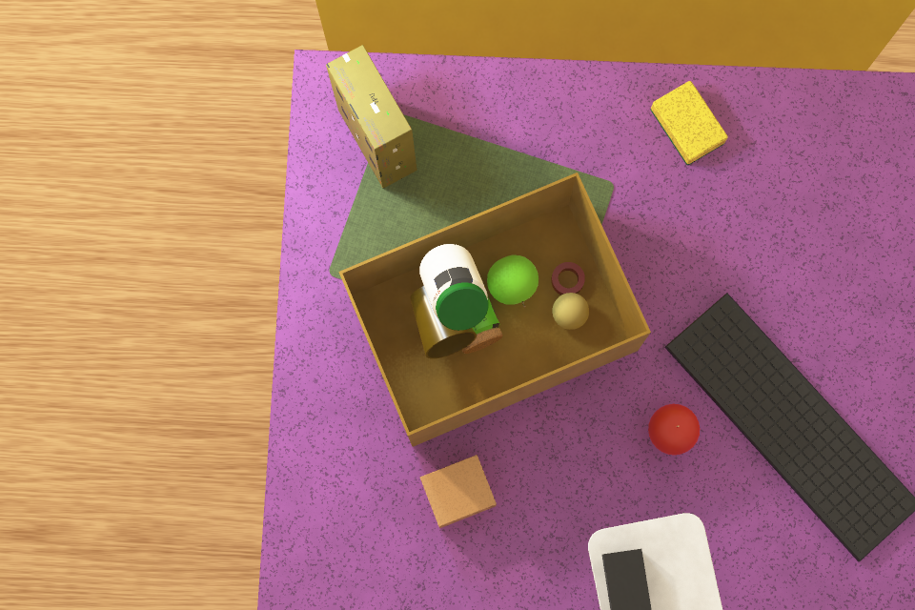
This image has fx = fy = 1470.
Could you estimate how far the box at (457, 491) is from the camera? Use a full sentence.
The range from the camera to the box at (457, 491) is 2.19 m.
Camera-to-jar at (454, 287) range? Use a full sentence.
Along the camera's viewing axis, the jar at (454, 287) is 2.07 m out.
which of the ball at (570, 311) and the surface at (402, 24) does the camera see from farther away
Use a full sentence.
Comparing the ball at (570, 311) with the surface at (402, 24), the object at greater depth is the surface at (402, 24).
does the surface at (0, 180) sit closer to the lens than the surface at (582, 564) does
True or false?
False.
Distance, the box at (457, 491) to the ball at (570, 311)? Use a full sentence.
The 3D distance between the box at (457, 491) and the ball at (570, 311) comes to 0.32 m.
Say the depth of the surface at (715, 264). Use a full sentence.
The distance from the camera to the surface at (715, 264) is 2.31 m.
